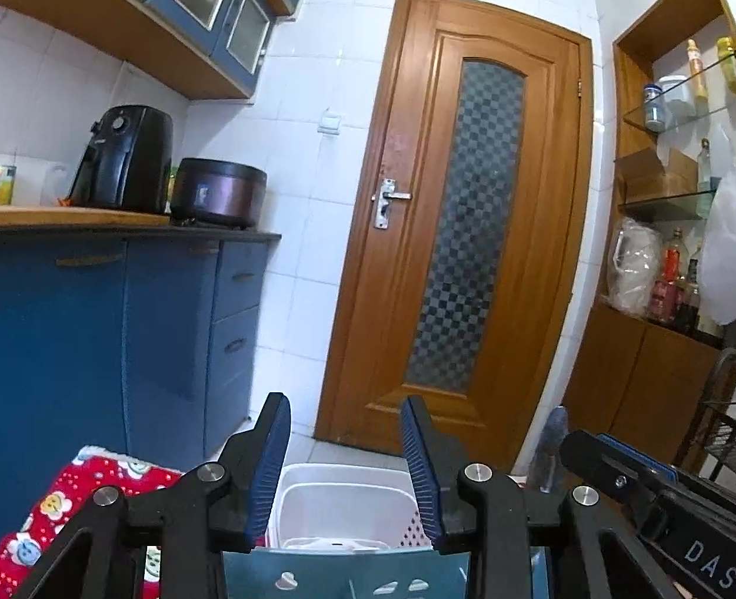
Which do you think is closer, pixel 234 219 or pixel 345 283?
pixel 234 219

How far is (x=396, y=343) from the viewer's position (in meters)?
1.319

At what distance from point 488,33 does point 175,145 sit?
4.460ft

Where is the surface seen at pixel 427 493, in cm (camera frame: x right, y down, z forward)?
(1.5, 4.6, 7.8)

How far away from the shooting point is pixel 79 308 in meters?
0.449

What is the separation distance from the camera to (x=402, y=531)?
276mm

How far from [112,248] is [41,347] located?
0.212 meters

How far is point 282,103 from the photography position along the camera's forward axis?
4.073 feet

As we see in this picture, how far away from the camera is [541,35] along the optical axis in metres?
1.099

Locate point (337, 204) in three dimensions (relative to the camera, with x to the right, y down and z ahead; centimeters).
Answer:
(-10.9, -34.6, 128.8)

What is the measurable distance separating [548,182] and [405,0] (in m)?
0.946

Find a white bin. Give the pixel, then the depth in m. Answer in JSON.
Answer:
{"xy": [338, 505], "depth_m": 0.277}

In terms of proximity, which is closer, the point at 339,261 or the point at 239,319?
the point at 239,319

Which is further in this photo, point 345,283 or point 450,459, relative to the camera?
point 345,283

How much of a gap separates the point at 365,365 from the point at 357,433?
0.960 ft

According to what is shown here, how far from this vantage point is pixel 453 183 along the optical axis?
1231mm

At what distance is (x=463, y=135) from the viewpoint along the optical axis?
3.942 feet

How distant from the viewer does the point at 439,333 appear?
4.312 feet
